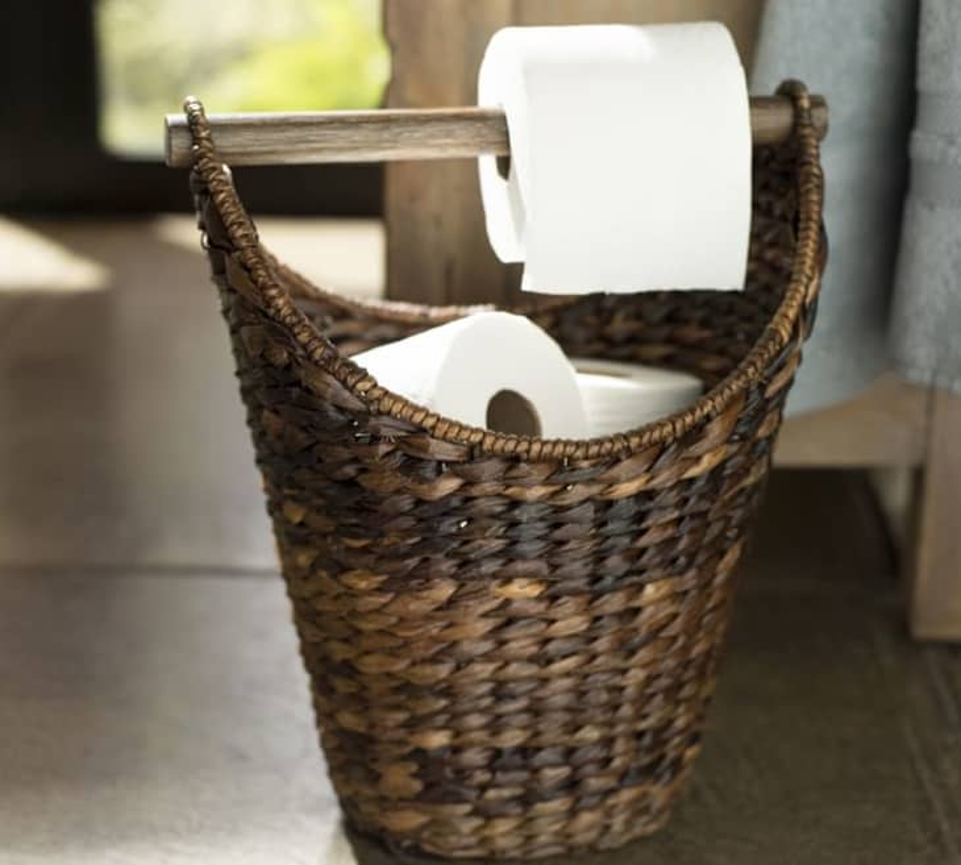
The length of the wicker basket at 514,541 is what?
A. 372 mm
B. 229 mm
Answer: A
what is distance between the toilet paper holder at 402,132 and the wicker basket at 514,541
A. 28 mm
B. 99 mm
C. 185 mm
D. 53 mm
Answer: C
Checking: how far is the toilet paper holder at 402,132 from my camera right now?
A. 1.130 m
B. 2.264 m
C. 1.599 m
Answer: A
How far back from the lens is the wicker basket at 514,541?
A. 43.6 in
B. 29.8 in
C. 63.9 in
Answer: A
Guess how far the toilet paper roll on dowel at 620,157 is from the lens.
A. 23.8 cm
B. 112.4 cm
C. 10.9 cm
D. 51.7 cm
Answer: B
